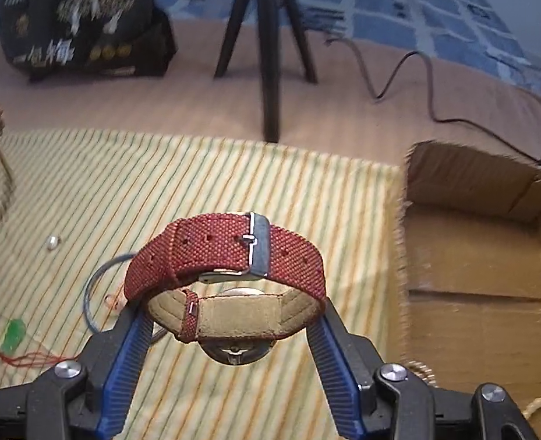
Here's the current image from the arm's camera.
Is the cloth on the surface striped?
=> Yes, it is.
Depth to the open cardboard box at <485, 205>, please.
=> roughly 267 millimeters
Are the camera and the green pendant at <14, 334> less than 100 millimeters apart? Return a boolean.
=> false
Does the small pearl at <53, 243> sit beyond the 500 millimeters mark from the camera? Return a boolean.
=> false
I'm trying to figure out if the red watch at <229, 257> or the surface at <414, 68> is closer to the camera. Which?
=> the red watch at <229, 257>
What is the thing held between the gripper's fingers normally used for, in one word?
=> Timekeeping
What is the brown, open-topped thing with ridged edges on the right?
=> It is a cardboard box.
